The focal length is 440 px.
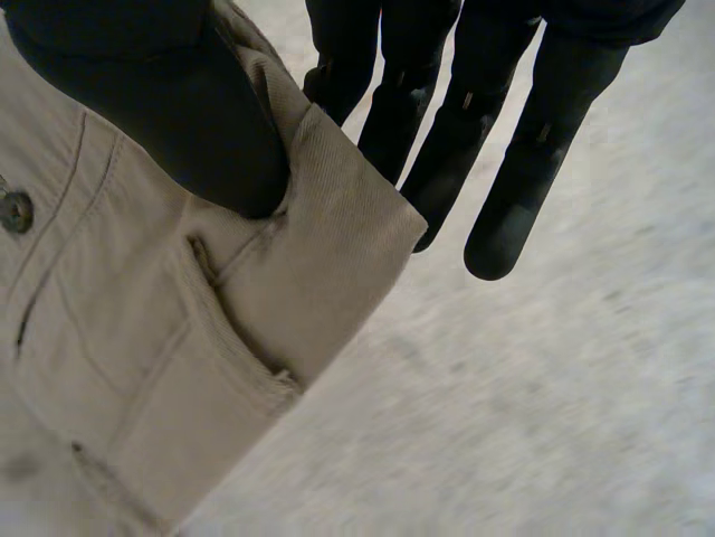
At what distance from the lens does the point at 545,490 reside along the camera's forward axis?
0.577m

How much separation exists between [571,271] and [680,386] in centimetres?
21.5

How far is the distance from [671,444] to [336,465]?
17.84 inches

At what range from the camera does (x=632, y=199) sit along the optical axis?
62.3 cm

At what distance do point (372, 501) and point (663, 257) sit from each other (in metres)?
0.520

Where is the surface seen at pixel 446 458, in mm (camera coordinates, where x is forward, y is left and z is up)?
(574, -121, -253)

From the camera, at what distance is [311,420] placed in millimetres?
566

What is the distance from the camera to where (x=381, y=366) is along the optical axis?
0.584 m

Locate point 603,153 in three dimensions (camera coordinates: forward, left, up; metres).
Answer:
(0.630, -0.361, 0.160)

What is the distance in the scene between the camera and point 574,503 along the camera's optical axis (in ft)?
1.892

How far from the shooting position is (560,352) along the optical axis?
60.0cm

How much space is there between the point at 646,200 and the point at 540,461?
39.4cm

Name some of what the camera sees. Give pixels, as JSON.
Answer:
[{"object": "button", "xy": [17, 212]}, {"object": "trousers", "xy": [223, 314]}]

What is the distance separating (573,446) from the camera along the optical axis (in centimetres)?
58.6

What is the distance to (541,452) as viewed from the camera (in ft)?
1.913
